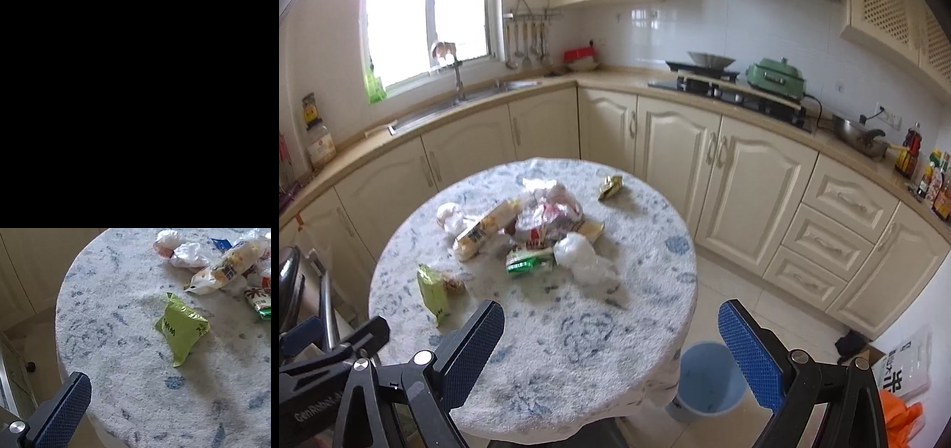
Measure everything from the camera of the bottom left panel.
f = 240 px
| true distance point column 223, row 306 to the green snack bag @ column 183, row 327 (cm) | 11 |
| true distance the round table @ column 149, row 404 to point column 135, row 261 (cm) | 24 |
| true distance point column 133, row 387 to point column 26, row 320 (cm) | 111 |
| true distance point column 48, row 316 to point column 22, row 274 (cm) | 30 |
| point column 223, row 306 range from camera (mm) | 324 |
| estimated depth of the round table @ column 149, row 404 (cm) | 26 |
